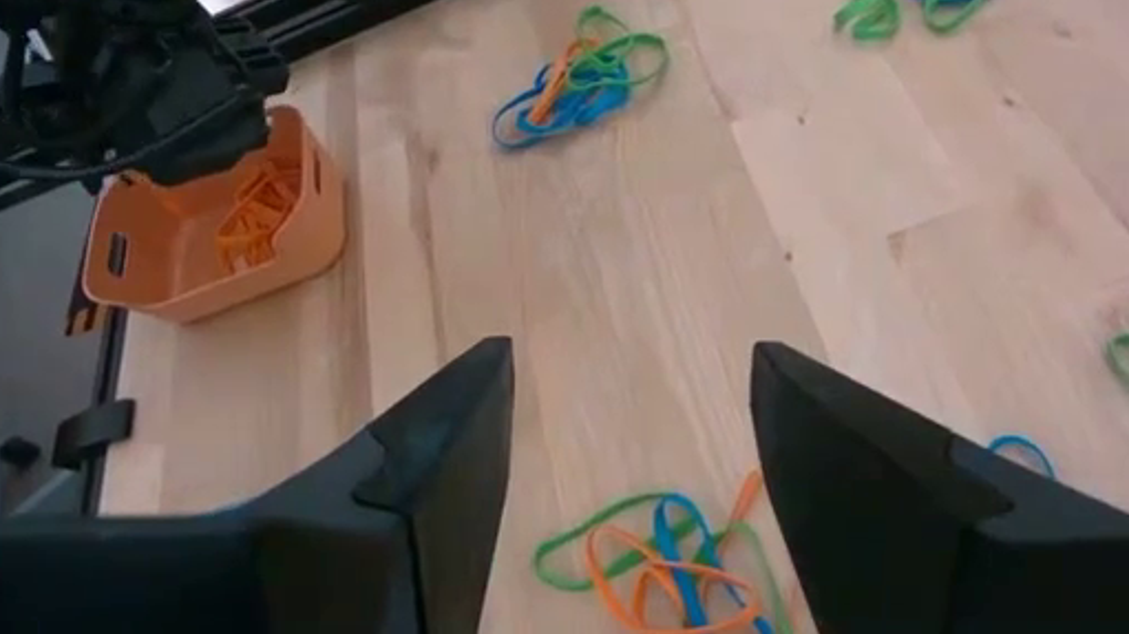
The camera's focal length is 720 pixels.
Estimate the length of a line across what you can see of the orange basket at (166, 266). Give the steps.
True size: about 16.4 cm
Opposite edges: (85, 288), (339, 170)
Size in pixels = sqrt((339 - 85)^2 + (288 - 170)^2) = 280 px
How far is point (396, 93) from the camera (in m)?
0.511
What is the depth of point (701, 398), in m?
0.338
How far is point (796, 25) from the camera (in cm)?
42.8
